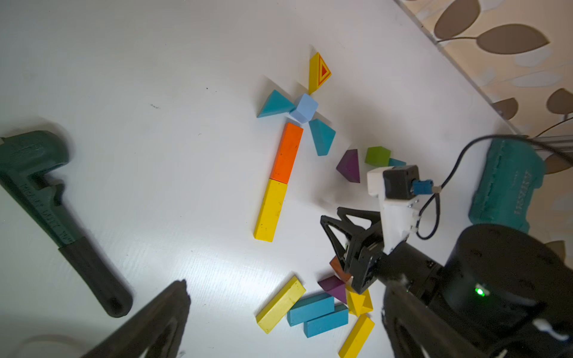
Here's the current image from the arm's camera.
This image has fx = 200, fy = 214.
1. Quick one: lateral offset from the jaws to the green cube at (377, 154) (centimeters)? Positive means left.
-16.9
2. Along the line the hand is pointing, how far ahead of the fingertips does the green cube at (377, 154) lie (centimeters)?
28.7
3. Horizontal alignment with the teal block at (311, 307) requires moving which way, left or right?
right
4. Up or down, and how much, to bring the fingers in line with the teal block at (311, 307) in the wrist camera picture (centimeters)? Use signs: + is up.
-25.9
5. How far across, left or right, is the yellow bar at (291, 292) from the jaws (centimeters)? Positive means left.
-0.9
6. Would the gripper still be short of the yellow bar at (291, 292) after advancing 23 centimeters in the direction it points? Answer yes or no.
No.
